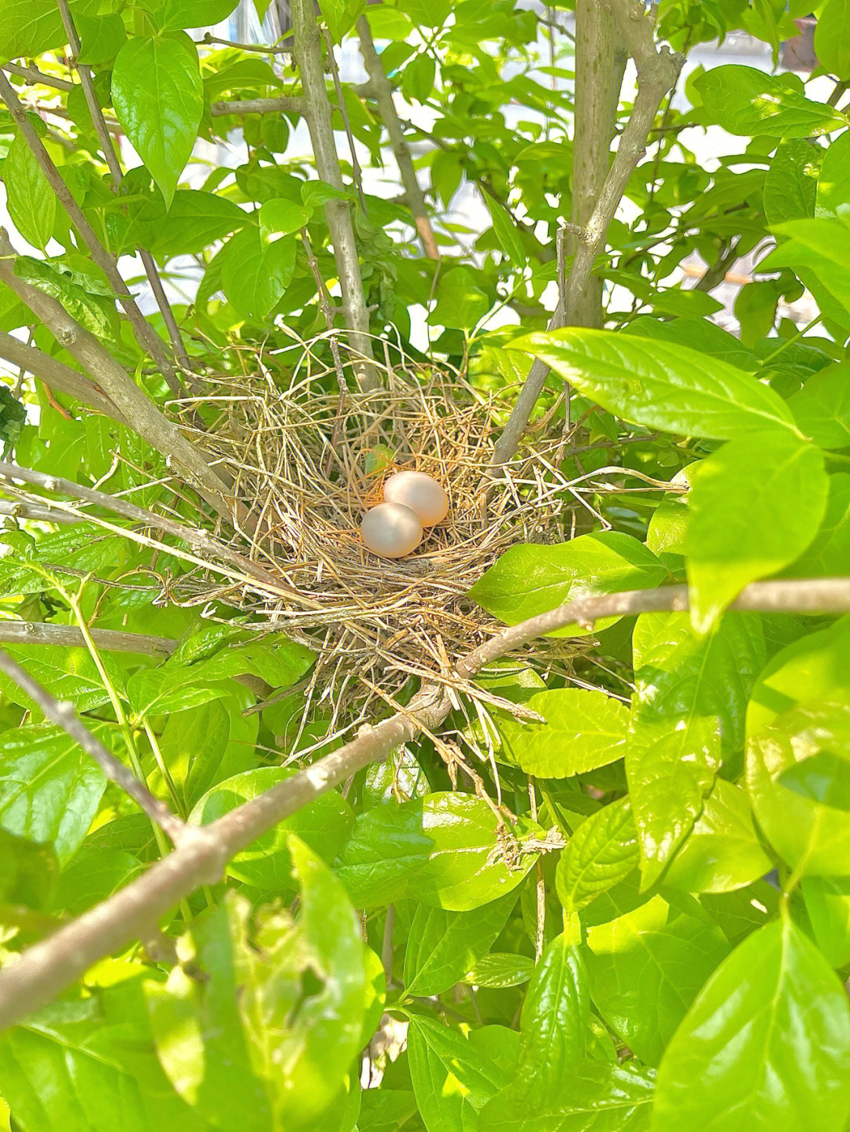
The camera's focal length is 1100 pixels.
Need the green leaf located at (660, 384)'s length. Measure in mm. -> I'd put the green leaf located at (660, 384) at 91 mm.
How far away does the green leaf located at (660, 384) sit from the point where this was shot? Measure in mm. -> Approximately 343 mm.
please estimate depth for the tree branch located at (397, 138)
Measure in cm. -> Looks like 72.0 cm.
